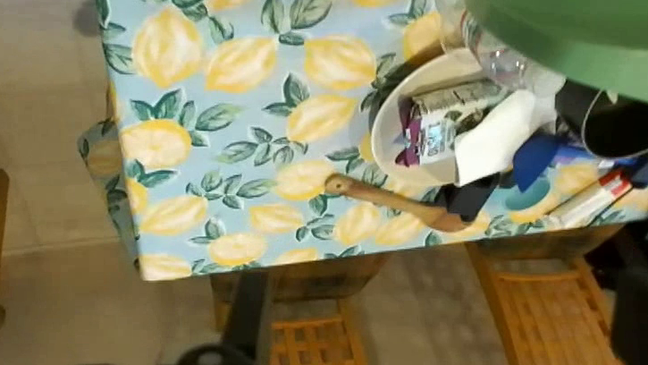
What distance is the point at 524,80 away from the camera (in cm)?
48.4

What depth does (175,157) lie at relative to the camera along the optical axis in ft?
2.422

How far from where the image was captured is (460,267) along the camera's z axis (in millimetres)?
2122

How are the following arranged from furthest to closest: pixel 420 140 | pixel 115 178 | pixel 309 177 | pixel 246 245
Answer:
pixel 115 178 > pixel 246 245 > pixel 309 177 > pixel 420 140

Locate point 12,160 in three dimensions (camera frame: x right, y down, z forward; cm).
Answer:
(-77.6, -5.4, 163.9)

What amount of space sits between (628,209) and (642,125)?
28.5cm

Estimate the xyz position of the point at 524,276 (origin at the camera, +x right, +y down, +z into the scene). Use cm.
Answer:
(53.5, 25.3, 174.7)

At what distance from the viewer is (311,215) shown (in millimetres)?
877

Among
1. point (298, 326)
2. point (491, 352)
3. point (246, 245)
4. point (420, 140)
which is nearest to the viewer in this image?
point (420, 140)

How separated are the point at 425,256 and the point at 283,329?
0.651 metres

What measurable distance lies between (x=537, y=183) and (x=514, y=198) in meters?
0.039

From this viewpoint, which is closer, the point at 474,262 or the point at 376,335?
the point at 474,262

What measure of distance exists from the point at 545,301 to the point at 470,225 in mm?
859

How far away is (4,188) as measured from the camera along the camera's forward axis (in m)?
1.645

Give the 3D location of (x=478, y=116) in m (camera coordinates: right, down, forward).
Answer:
(0.175, -0.074, 0.747)

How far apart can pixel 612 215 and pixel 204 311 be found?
1.186m

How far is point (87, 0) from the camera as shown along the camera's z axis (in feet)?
4.453

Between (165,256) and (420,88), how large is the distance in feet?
1.326

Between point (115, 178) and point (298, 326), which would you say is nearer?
point (115, 178)

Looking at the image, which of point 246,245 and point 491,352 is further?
point 491,352

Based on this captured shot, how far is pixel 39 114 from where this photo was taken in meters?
1.550

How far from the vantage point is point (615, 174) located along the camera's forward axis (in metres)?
0.952

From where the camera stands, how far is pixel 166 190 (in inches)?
30.64
